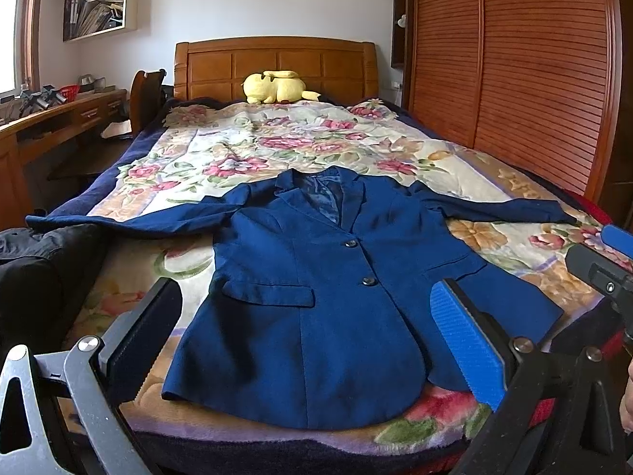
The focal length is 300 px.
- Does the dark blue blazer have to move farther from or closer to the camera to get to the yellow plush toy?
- Farther.
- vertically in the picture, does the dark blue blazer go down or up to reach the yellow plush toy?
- Up.
